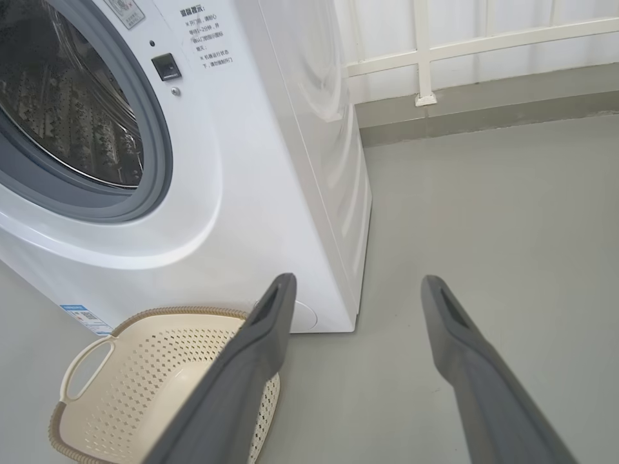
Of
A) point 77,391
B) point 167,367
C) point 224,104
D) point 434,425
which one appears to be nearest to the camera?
point 224,104

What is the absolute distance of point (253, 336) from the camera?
0.08m

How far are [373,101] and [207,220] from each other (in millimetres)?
957

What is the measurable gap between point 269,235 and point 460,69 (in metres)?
1.06

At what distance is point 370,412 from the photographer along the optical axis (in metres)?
0.46

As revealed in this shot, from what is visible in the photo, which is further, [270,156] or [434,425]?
[434,425]

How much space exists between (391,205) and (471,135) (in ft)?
1.34

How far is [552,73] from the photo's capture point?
982 mm

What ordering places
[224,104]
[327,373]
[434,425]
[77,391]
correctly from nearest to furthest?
[224,104]
[434,425]
[327,373]
[77,391]

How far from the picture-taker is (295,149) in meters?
0.36

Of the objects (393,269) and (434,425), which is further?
(393,269)

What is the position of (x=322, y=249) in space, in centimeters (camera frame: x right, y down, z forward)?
(1.8, 2.2, 42.5)

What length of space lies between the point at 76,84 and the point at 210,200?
14.91 inches

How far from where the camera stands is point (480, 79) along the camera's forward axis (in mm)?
1088

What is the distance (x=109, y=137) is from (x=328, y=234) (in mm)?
424

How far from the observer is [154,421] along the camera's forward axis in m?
0.57

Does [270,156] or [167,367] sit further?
[167,367]

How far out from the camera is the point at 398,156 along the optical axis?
998 millimetres

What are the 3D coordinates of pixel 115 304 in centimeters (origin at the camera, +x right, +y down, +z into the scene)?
(-35.0, 13.2, 62.4)

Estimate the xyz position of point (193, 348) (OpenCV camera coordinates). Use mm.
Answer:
(-204, 207, 600)

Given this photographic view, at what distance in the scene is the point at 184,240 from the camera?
19.03 inches

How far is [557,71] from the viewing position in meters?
0.99

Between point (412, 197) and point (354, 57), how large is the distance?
1.830ft
